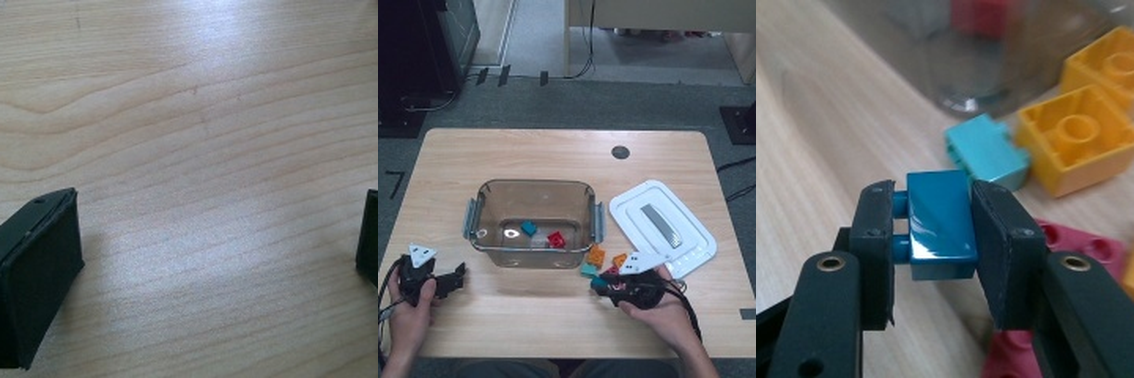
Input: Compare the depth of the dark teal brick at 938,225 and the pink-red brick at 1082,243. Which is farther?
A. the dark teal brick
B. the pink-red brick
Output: B.
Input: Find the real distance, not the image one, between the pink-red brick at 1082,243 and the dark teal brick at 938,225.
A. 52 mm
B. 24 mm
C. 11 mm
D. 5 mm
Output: A.
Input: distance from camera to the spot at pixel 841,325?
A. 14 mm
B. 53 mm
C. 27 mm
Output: B.
